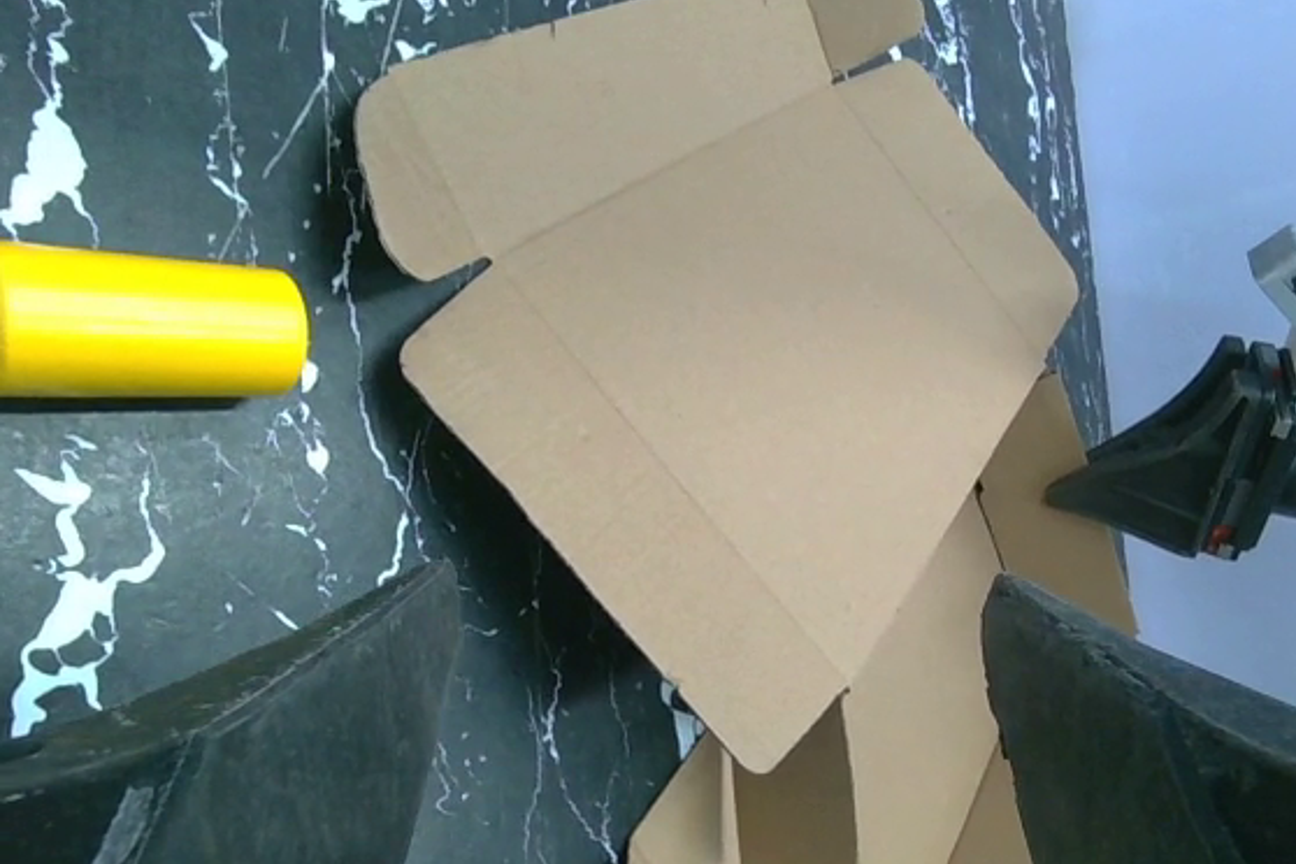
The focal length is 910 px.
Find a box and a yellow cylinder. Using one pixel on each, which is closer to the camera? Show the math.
Box: at (739, 354), depth ≈ 30.8 cm
Yellow cylinder: at (96, 324), depth ≈ 17.8 cm
Depths: 17.8 < 30.8
Closer to the camera: yellow cylinder
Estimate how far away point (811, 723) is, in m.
0.272
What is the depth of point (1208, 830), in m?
0.078
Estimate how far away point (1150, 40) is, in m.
0.779
